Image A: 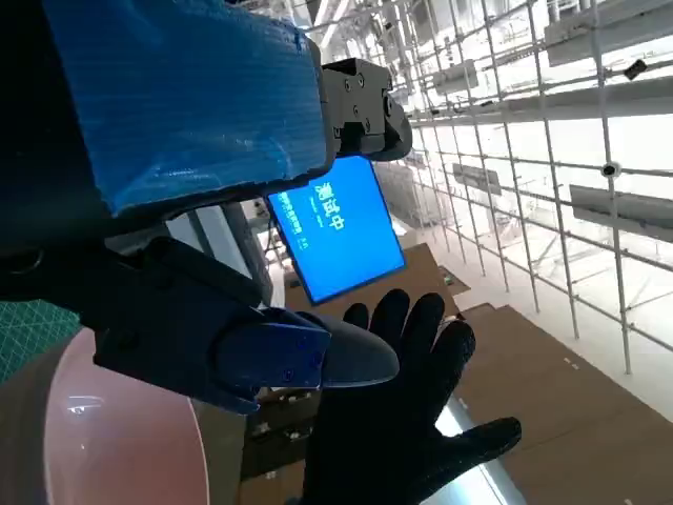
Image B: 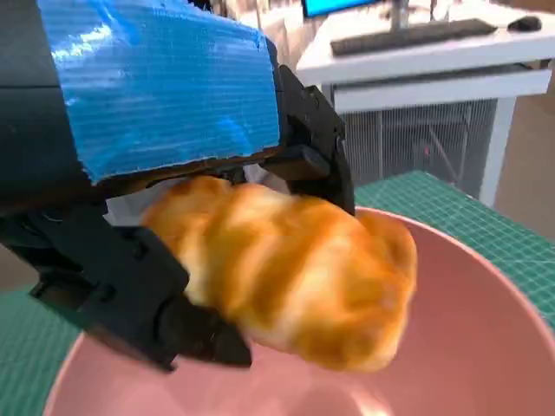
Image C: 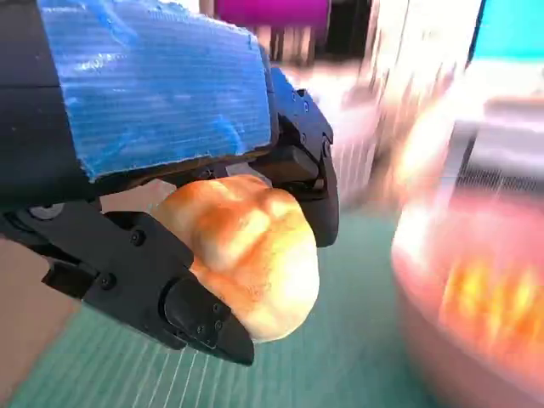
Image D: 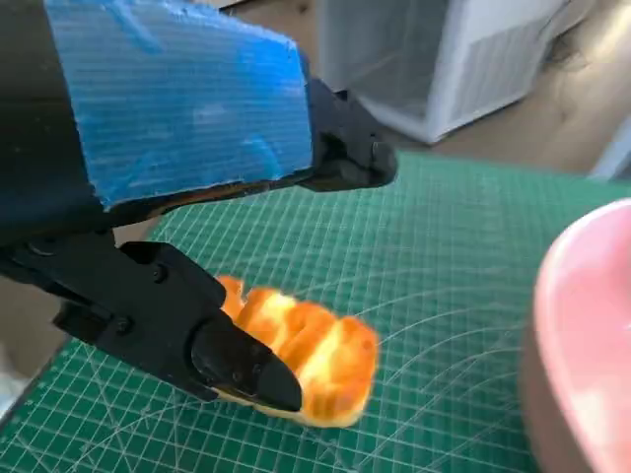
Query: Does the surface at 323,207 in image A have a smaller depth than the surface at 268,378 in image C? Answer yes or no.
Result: no
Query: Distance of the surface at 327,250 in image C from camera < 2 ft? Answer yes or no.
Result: yes
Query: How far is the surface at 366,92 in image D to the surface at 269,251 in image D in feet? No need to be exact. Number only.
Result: 5
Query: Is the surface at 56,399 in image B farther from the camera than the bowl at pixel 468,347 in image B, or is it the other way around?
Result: bowl at pixel 468,347 in image B
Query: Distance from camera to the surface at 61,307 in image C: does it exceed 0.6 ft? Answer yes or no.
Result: yes
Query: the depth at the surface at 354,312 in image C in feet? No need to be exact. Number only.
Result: 1
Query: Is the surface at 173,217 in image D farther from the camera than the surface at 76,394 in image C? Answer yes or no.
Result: yes
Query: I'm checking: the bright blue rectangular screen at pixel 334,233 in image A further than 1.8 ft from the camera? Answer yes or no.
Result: yes
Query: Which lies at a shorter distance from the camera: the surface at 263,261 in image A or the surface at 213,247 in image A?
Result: surface at 213,247 in image A
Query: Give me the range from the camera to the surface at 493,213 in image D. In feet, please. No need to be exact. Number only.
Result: 1
